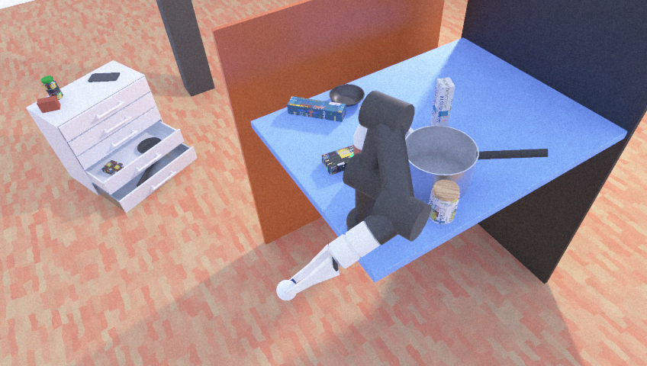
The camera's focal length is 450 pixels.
Give me the direct distance from the box at 317,109 to the bowl at 347,94. (Unit: meters) -> 0.16 m
Report the depth value at the pot at 449,158. (Unit: meters) -> 1.33 m
Looking at this photo, what's the depth of the jar at 444,201? (Unit: meters) -> 1.11 m
what is distance of the box at 317,109 to the camera
(Unit: meters) -> 1.48 m
What depth would a depth sensor at the camera report for the bowl at 347,94? (Unit: meters) -> 1.59 m
Work out how far the jar at 444,201 is from the spot at 156,267. (Unit: meters) -> 1.59 m
Would the spot at 455,196 be farther from the viewpoint than the spot at 91,104? (Y/N) -> N
